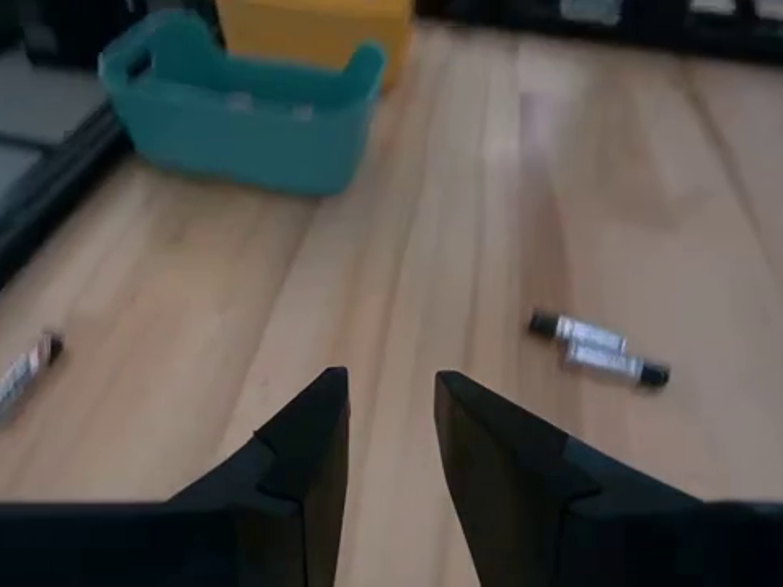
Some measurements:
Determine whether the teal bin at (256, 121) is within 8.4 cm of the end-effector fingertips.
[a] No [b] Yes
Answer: [a]
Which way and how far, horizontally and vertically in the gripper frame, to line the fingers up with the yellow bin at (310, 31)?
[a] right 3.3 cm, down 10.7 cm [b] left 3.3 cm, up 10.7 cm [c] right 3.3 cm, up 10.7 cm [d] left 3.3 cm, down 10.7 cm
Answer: [b]
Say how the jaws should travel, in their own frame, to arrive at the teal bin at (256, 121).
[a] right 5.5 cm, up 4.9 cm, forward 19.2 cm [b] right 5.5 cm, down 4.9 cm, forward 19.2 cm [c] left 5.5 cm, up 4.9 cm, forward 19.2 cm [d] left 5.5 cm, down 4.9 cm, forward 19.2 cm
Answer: [c]
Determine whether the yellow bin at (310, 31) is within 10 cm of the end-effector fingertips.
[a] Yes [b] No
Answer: [b]
